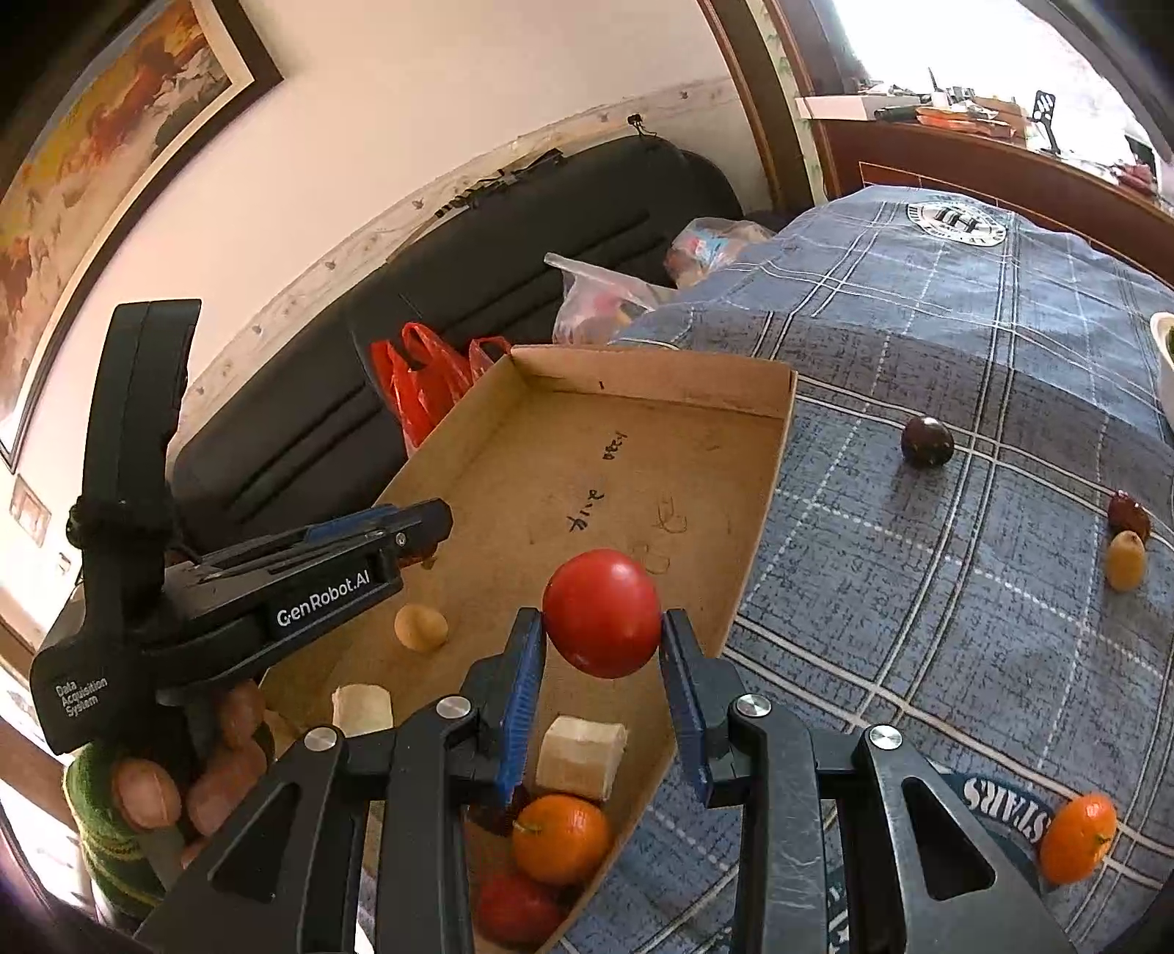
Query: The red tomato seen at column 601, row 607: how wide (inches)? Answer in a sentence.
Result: Side to side, the width of the red tomato seen at column 601, row 607 is about 1.1in.
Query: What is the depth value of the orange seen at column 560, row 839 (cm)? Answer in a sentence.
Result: Measured from the camera, the orange seen at column 560, row 839 is 11.7cm away.
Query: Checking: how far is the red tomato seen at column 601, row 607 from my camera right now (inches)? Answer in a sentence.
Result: From the lens, the red tomato seen at column 601, row 607 is about 4.1in away.
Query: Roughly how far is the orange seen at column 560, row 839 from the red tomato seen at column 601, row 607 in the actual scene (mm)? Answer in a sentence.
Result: The orange seen at column 560, row 839 and the red tomato seen at column 601, row 607 sit about 87mm from each other.
